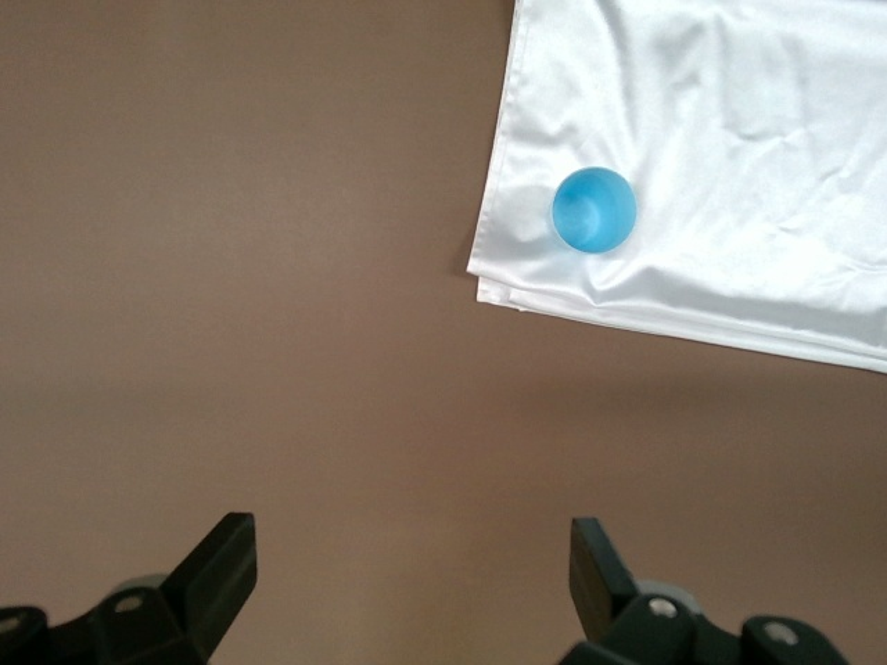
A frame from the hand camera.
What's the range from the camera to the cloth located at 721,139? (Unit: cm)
approximately 53.3cm
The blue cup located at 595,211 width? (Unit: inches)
approximately 2.9in
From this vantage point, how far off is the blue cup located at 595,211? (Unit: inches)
approximately 18.9in
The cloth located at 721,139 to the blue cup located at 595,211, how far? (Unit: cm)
approximately 17.4cm
